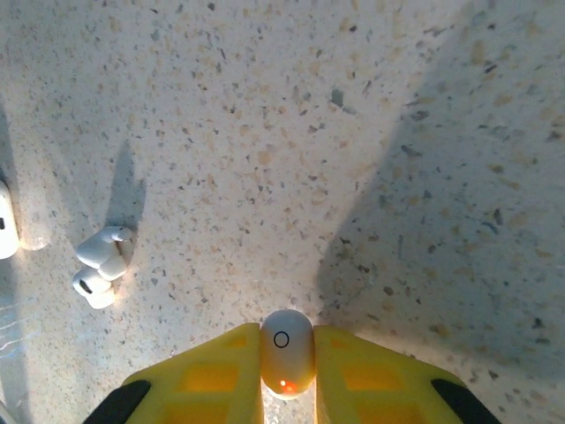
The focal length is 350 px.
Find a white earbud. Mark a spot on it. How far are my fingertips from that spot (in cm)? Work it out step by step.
Where the fingertips would meet: at (288, 344), depth ≈ 9.3 cm
White earbud: at (287, 347), depth ≈ 8.5 cm
Forward = object depth - fingertip depth = 8.5 - 9.3 = -0.8 cm
Right of the fingertips ≈ -0.1 cm
Down from the fingertips ≈ -0.2 cm
Total distance = √(forward² + right² + down²) = √((-0.8)² + (-0.1)² + (-0.2)²) = 0.8 cm
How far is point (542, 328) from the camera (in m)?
0.07
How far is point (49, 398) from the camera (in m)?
0.29
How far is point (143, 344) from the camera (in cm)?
16.7
